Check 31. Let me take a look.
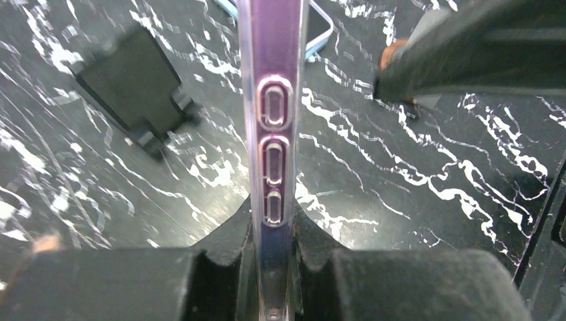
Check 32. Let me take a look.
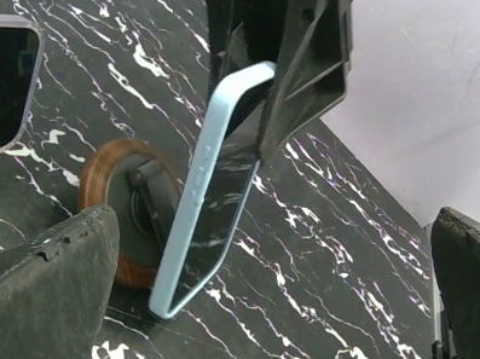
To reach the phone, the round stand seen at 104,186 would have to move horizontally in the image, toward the right.
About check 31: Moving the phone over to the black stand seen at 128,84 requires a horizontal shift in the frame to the left.
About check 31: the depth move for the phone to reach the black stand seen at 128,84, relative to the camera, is closer
